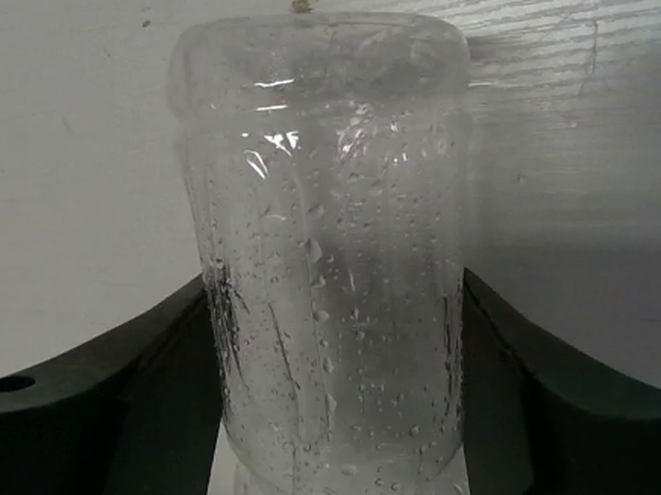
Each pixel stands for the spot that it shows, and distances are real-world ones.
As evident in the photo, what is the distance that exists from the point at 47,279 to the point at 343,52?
0.167 meters

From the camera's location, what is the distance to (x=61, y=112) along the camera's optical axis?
0.208 m

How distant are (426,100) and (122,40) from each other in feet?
0.361

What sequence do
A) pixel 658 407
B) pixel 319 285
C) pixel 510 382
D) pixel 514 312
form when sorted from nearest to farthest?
pixel 658 407 → pixel 510 382 → pixel 514 312 → pixel 319 285

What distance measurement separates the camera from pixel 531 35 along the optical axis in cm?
13.0

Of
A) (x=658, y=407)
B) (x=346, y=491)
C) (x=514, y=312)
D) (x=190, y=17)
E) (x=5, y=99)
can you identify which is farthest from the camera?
(x=5, y=99)

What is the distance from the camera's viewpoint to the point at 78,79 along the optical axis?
20.0 cm

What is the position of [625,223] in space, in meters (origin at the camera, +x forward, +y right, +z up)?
(0.132, 0.068, 0.005)

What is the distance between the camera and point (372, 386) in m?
0.140

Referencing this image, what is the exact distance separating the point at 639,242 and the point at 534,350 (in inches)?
2.33

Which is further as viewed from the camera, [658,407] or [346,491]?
[346,491]

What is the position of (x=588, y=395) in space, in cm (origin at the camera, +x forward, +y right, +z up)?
(7.1, 3.1, -1.8)

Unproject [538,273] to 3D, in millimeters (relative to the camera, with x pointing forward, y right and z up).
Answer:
(145, 52, -6)

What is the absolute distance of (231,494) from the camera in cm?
21.9

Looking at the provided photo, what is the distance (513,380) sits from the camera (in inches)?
3.45

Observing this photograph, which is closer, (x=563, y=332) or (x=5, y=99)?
(x=563, y=332)

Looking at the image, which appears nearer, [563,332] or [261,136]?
[261,136]

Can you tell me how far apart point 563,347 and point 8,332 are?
23.8 cm

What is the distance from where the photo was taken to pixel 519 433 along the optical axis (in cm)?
8.4

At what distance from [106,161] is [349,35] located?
114 millimetres

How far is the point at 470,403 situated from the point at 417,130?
2.29 inches

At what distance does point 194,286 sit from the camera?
0.127 meters

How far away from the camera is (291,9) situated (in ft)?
0.514
